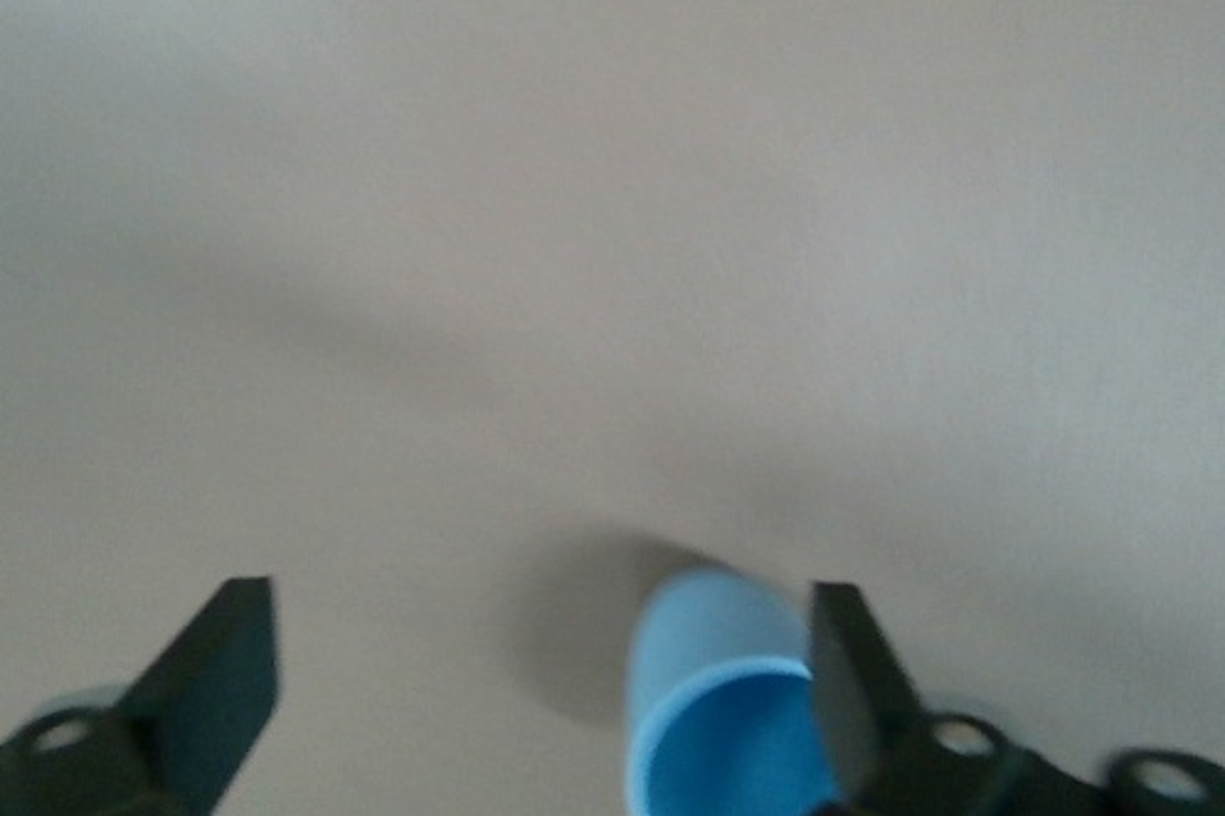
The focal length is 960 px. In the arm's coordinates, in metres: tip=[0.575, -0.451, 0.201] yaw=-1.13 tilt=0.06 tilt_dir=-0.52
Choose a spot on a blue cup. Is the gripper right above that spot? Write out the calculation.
Blue cup: at (745, 765)
Going straight down, the gripper lands at: (548, 422)
Gap right in the image ≈ 0.063 m
Gap up in the image ≈ -0.109 m
Image right, in the arm's axes = (cos(yaw), sin(yaw)) = (cos(-1.13), sin(-1.13)) = (0.427, -0.904)
Image up, in the arm's axes = (-sin(yaw), cos(yaw)) = (0.904, 0.427)
Move = gap right · image right + gap up · image up = 0.063 · (0.427, -0.904) + (-0.109) · (0.904, 0.427) = (-0.072, -0.103) m
Goal = tip + move = (0.575, -0.451) + (-0.072, -0.103) = (0.503, -0.554) m
Distance to move = √((-0.072)² + (-0.103)²) = 0.126 m
Lined up (within 0.02 m)? 0.126 ≥ 0.02, so no
